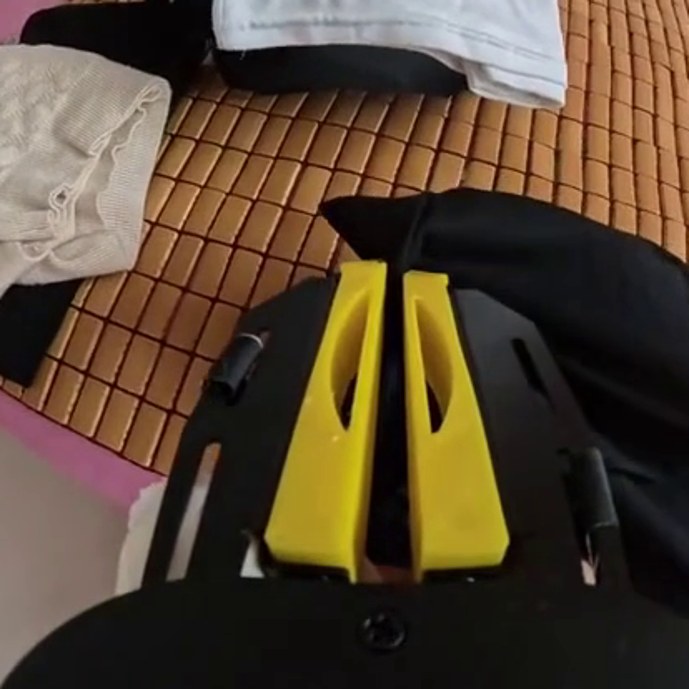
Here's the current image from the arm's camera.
how much further is the point at column 295, row 200 than the point at column 516, row 97 from the cam
=> 50 millimetres
Find the distance between the point at column 383, row 165 and the camera.
=> 321 millimetres
How far is the point at column 658, row 203 from where the picture was taken?
=> 307 millimetres
I'd like the distance from the camera to the point at column 69, row 325.
=> 308 millimetres
Distance, the point at column 383, row 165 to the point at column 516, row 97?
=> 107 millimetres
